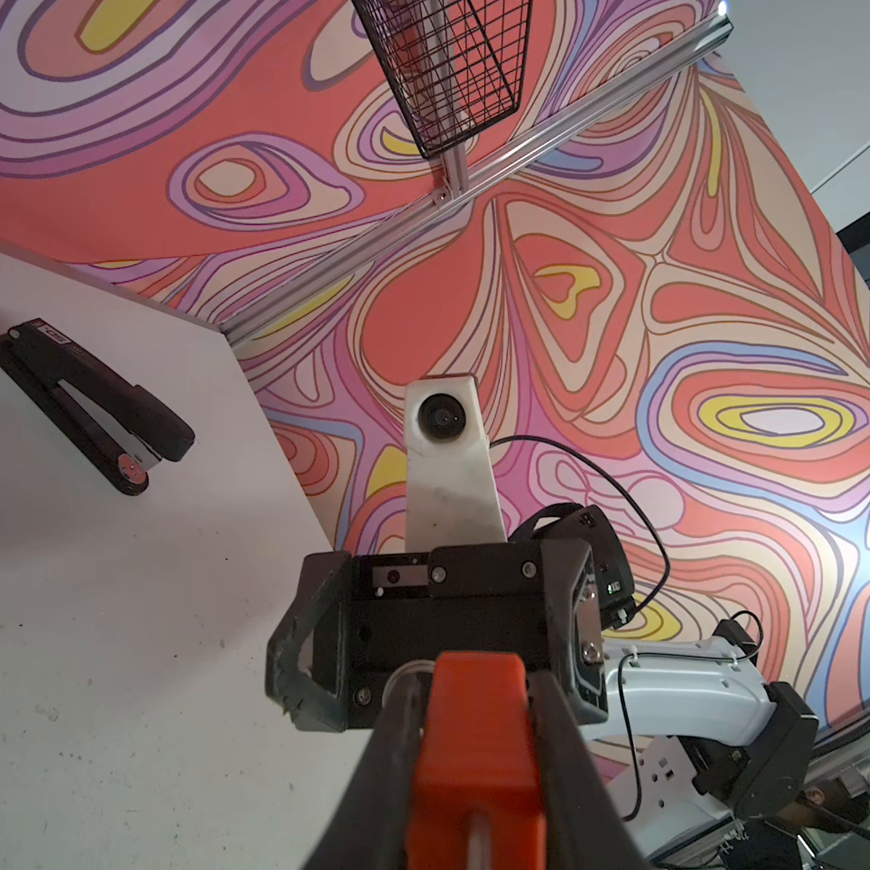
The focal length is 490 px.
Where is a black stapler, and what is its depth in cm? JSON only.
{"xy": [114, 421], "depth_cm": 44.3}
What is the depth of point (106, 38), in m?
0.381
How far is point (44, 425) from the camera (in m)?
0.388
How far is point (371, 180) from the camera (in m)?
0.710
